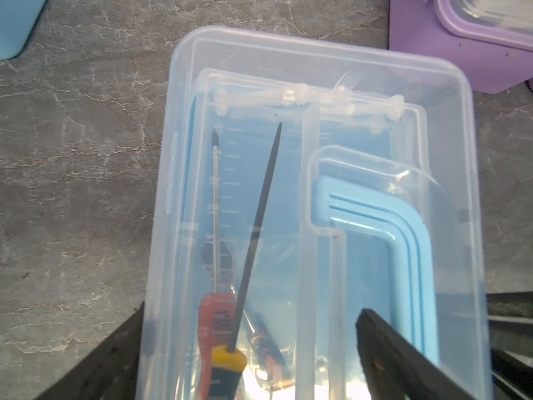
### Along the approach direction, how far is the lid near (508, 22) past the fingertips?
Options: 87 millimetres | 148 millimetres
148 millimetres

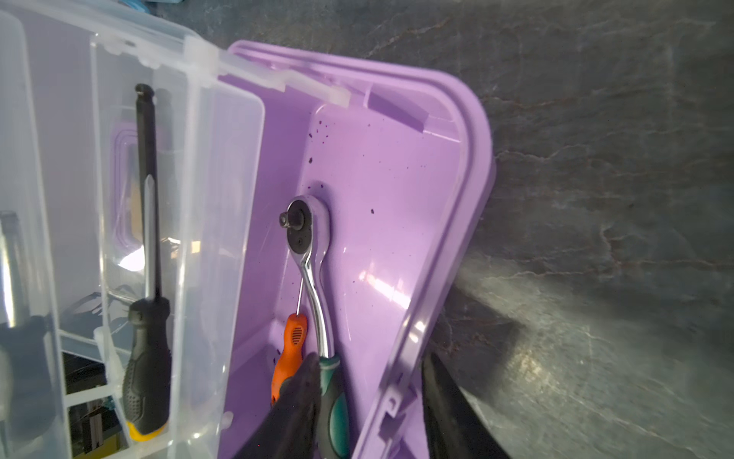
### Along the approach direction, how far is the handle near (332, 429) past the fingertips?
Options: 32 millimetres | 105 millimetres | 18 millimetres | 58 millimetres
32 millimetres

